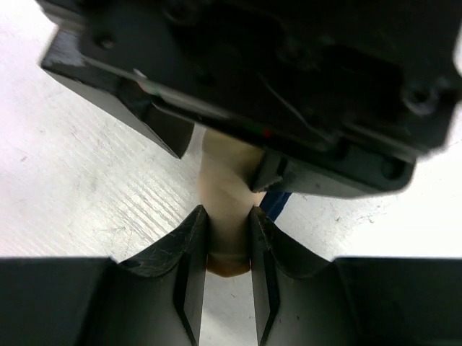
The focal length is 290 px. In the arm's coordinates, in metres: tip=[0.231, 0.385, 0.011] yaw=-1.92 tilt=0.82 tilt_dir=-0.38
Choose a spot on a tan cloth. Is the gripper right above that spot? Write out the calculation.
Tan cloth: pixel (229, 162)
Spot straight below the gripper: (223, 207)
Gap right in the image ≈ 0.002 m
Gap up in the image ≈ 0.023 m
Image right, in the arm's axes = (cos(yaw), sin(yaw)) = (cos(-1.92), sin(-1.92)) = (-0.342, -0.940)
Image up, in the arm's axes = (-sin(yaw), cos(yaw)) = (0.940, -0.342)
Move = gap right * image right + gap up * image up = 0.002 * (-0.342, -0.940) + 0.023 * (0.940, -0.342) = (0.021, -0.010) m
Target = tip + move = (0.231, 0.385) + (0.021, -0.010) = (0.252, 0.375) m
Distance to move = sqrt(0.021^2 + (-0.010)^2) = 0.023 m
Lined up (within 0.02 m)? 0.023 >= 0.02, so no
